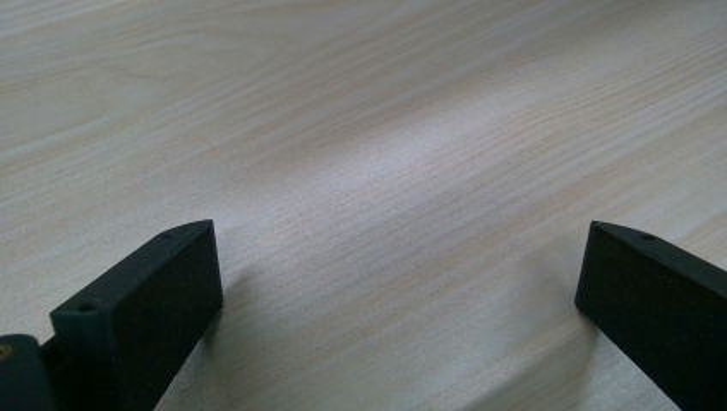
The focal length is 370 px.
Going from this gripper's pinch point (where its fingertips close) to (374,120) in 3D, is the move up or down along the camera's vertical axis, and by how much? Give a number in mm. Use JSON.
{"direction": "up", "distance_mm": 47}

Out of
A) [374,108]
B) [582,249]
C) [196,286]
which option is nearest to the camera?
[196,286]

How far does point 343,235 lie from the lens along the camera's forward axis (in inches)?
5.88

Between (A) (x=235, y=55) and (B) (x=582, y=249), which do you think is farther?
(A) (x=235, y=55)

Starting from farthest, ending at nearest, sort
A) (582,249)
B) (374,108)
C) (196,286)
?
(374,108)
(582,249)
(196,286)

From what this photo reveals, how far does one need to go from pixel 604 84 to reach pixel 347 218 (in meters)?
0.144

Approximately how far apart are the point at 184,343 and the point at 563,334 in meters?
0.120

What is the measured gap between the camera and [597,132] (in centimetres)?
17.3

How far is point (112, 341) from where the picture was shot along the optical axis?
63 mm

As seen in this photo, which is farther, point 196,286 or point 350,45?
point 350,45

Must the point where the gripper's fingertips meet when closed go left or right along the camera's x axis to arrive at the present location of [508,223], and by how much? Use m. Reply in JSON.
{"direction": "right", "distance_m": 0.050}

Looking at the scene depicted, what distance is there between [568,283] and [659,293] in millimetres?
60

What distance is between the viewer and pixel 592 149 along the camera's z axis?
0.169 m

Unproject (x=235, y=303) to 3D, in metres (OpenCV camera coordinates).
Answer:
(-0.046, 0.035, 0.134)

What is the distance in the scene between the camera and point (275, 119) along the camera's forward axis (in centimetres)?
17.7

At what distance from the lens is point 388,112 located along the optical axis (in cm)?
17.7

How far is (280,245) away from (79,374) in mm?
86

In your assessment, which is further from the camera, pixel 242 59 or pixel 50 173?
pixel 242 59

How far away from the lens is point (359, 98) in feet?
0.593

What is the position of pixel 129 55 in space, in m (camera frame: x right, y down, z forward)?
(-0.124, -0.080, 0.195)

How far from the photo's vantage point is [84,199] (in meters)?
0.153

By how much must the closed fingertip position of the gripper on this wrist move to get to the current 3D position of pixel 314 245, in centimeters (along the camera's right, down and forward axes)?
(-2.9, 0.8, 3.4)

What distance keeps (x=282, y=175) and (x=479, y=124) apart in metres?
0.095

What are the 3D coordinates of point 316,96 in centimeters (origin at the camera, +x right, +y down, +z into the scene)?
(-2.3, -5.4, 18.3)

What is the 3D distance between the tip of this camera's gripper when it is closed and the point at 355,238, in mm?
38

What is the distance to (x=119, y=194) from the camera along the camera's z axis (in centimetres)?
15.5

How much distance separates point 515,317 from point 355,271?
60 millimetres
